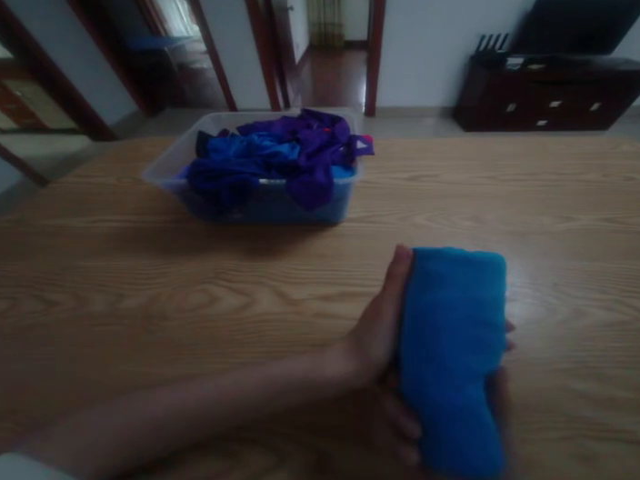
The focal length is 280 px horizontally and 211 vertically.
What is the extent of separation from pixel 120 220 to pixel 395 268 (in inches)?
19.59

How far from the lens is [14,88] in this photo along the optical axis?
81.44 inches

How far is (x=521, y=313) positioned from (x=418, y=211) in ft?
0.800

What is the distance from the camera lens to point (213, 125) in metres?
0.524

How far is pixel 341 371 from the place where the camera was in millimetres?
218

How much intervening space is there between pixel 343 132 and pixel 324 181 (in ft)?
0.655

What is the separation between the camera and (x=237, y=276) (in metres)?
0.421

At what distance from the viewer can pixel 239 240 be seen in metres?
0.468

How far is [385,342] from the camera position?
0.209 m

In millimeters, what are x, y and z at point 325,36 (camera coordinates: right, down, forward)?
(98, -4765, 4265)

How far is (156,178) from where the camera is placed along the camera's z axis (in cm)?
38.8

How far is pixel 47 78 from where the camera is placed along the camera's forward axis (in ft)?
6.040

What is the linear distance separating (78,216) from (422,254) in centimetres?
58.7

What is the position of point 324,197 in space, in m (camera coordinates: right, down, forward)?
(0.007, -0.075, 0.351)

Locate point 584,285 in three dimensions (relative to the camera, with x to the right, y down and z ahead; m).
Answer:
(0.356, 0.080, 0.366)

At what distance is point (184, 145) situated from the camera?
0.458 metres
